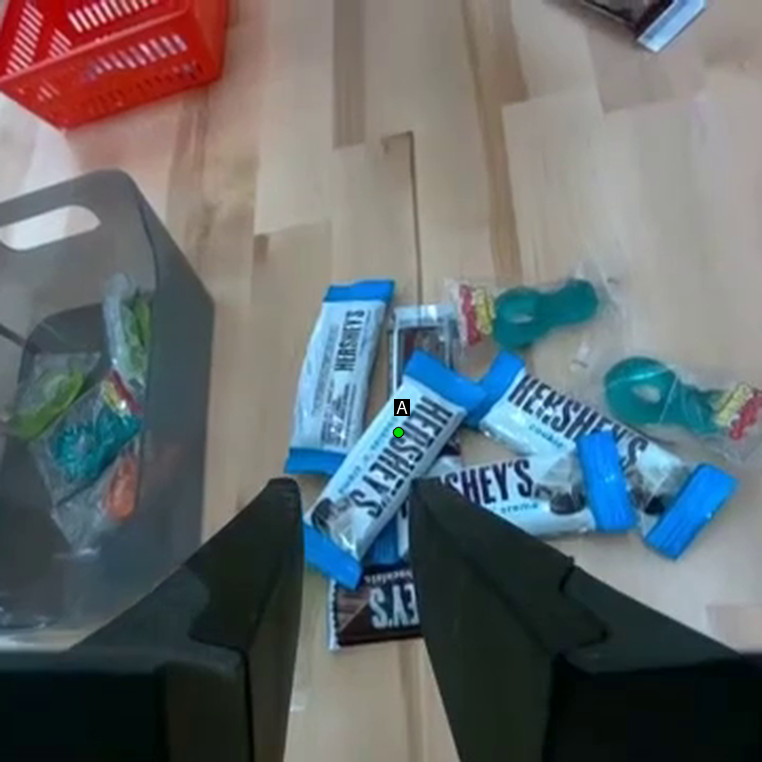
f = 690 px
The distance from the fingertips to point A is 6.3 inches.
